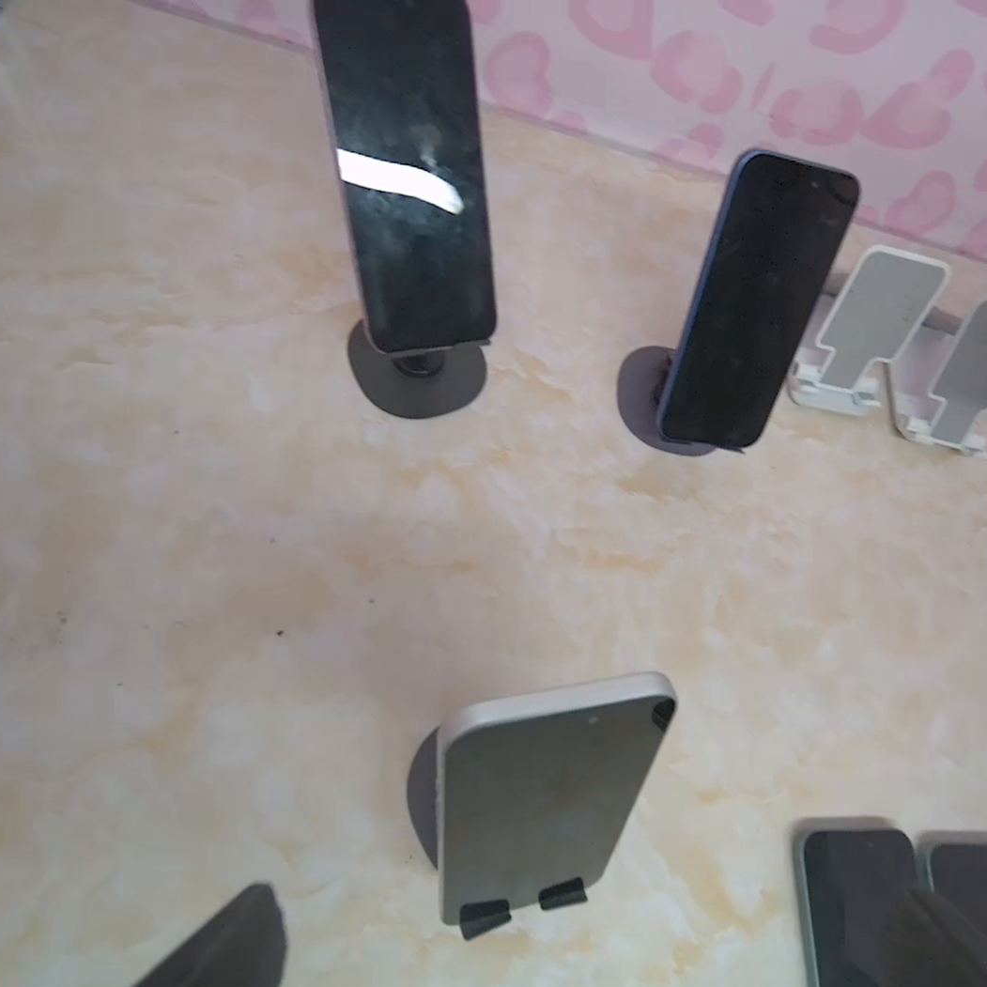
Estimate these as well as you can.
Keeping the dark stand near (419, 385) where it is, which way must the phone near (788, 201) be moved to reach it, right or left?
left
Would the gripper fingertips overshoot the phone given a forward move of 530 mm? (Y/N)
Y
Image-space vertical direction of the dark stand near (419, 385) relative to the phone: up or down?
down
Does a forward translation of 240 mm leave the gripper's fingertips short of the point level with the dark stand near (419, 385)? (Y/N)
Y
